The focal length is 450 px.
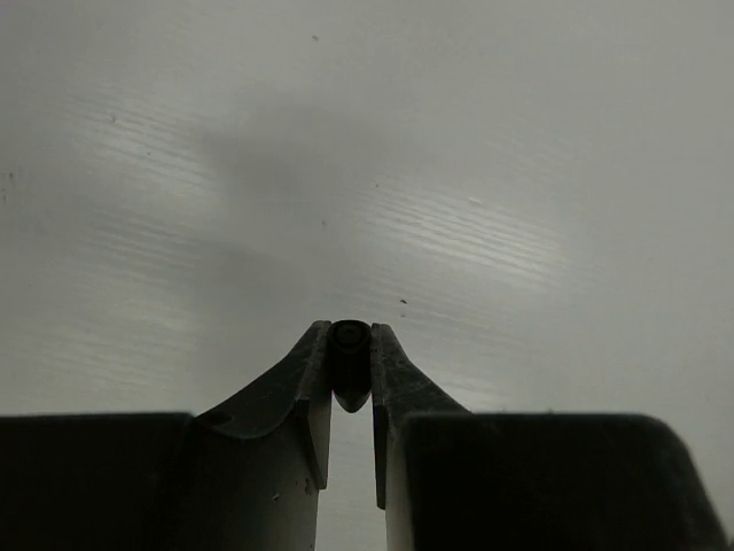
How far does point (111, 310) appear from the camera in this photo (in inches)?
7.19

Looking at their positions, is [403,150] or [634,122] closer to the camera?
[403,150]

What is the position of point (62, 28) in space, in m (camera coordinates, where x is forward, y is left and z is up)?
(0.157, 0.108, 0.089)

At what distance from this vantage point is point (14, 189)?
0.165 m

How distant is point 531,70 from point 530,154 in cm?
3.7

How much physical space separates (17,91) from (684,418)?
0.374m

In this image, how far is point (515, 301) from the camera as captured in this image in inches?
8.93

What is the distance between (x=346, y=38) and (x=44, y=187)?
13.0 centimetres

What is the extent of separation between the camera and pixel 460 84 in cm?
19.4

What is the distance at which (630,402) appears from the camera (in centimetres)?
26.2

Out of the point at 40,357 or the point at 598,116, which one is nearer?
the point at 40,357

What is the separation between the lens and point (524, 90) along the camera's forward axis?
20.2 centimetres

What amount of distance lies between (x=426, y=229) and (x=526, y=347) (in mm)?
86

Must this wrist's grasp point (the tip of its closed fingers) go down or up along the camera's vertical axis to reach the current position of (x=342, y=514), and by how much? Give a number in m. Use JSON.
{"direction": "down", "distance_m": 0.105}

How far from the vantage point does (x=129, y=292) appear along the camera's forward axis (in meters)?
0.183

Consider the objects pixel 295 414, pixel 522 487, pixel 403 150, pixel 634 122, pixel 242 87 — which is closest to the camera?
pixel 522 487

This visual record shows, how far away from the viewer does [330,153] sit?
0.618 ft

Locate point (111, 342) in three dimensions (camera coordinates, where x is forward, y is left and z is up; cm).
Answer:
(18.6, 10.8, -2.5)

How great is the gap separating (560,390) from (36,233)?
10.16 inches

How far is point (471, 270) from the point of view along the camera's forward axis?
21.7cm

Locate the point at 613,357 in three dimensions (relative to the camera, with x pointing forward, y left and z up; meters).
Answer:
(0.251, -0.137, -0.043)

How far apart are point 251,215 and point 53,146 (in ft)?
0.246

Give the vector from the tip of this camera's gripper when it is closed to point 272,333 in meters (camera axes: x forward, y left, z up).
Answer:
(0.052, 0.038, -0.007)

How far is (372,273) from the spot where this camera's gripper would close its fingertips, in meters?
0.060

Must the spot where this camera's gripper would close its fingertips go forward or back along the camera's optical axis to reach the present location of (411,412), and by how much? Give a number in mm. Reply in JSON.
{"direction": "back", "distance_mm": 73}

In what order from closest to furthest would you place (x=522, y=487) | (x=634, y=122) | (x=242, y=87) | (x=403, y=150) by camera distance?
(x=522, y=487)
(x=242, y=87)
(x=403, y=150)
(x=634, y=122)
